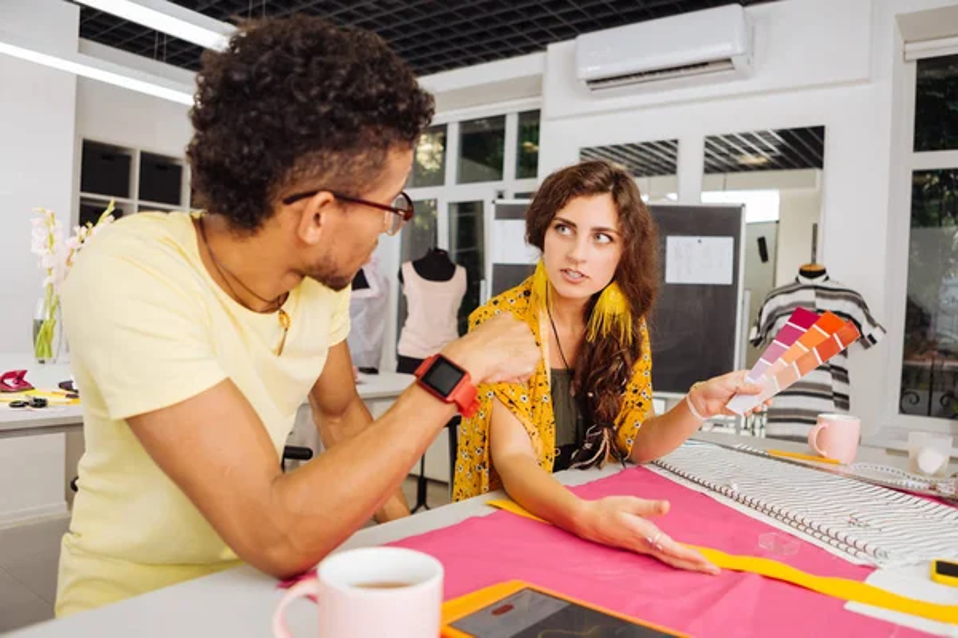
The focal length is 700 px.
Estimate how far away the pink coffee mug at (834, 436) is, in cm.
161.3
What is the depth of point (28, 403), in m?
2.287
